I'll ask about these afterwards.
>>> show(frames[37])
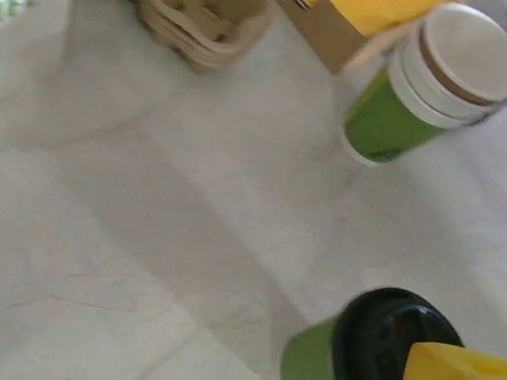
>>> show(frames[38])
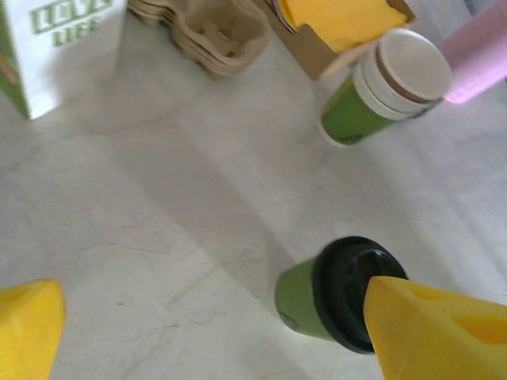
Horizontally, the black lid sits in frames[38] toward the right.
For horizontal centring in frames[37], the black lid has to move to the left.
